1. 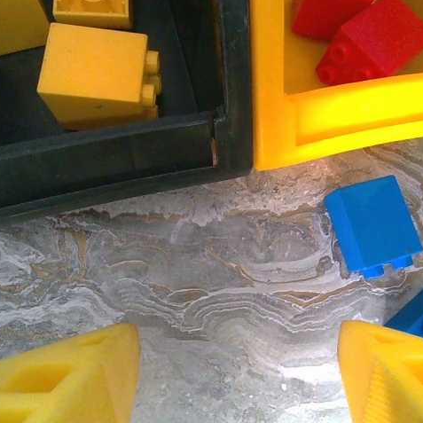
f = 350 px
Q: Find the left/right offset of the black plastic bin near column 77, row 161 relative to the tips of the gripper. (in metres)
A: left 0.055 m
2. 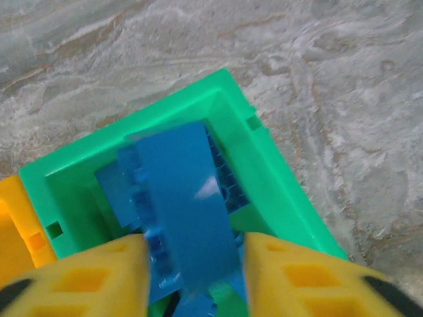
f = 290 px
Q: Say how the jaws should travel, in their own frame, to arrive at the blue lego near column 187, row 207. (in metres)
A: left 0.002 m, up 0.017 m and forward 0.000 m
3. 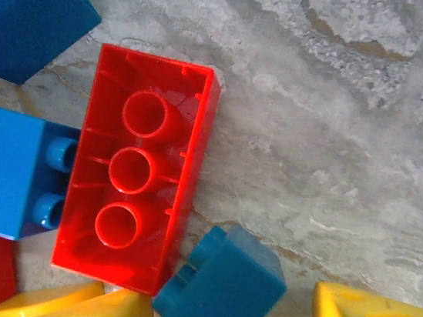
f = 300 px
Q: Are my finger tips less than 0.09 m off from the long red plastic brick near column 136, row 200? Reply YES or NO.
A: YES
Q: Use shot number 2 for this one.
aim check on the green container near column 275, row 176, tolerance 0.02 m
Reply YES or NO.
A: NO
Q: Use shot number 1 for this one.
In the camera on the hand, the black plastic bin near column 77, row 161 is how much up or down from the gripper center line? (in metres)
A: up 0.035 m
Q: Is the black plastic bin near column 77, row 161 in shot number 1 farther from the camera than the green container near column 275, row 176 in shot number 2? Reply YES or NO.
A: NO
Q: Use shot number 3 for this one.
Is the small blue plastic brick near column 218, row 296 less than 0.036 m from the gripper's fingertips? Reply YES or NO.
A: YES
